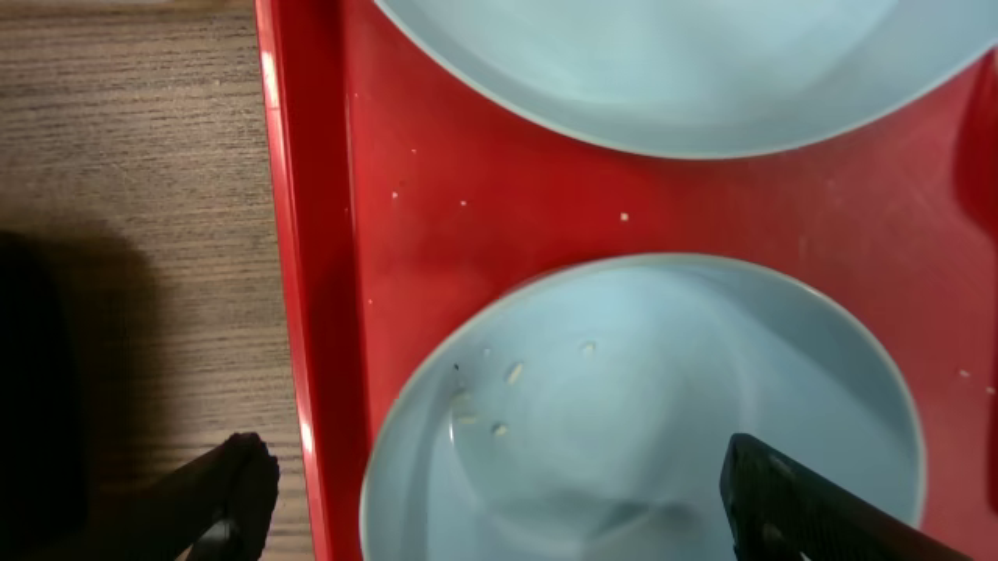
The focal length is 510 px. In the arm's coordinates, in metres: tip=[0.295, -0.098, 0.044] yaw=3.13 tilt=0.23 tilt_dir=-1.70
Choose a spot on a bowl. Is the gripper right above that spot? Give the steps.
Bowl: at (569, 412)
Spot straight below the gripper: (491, 362)
Gap right in the image ≈ 0.023 m
Gap up in the image ≈ -0.017 m
Image right, in the arm's axes = (cos(yaw), sin(yaw)) = (cos(3.13), sin(3.13)) = (-1.000, 0.012)
Image up, in the arm's axes = (-sin(yaw), cos(yaw)) = (-0.012, -1.000)
Move = gap right * image right + gap up * image up = 0.023 * (-1.000, 0.012) + (-0.017) * (-0.012, -1.000) = (-0.023, 0.017) m
Target = tip + move = (0.295, -0.098) + (-0.023, 0.017) = (0.272, -0.081) m
Length of the move = sqrt((-0.023)^2 + 0.017^2) = 0.029 m
Lined up (within 0.02 m)? 0.029 >= 0.02, so no
